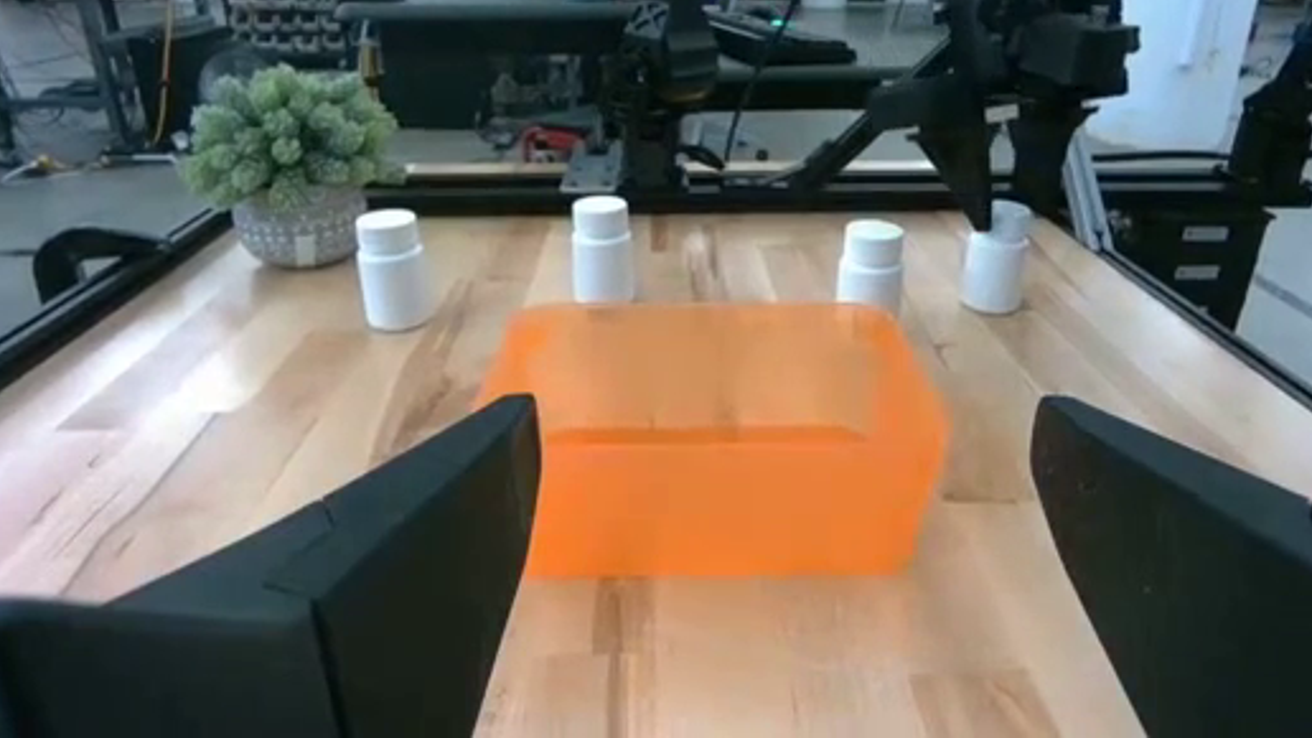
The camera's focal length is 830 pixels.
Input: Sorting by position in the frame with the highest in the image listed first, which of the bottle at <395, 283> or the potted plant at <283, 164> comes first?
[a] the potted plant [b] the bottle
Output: [a]
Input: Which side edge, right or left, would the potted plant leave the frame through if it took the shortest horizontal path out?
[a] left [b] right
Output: [a]
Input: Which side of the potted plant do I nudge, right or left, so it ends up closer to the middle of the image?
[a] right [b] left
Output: [b]
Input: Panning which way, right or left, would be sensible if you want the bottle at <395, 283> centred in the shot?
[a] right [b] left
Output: [b]
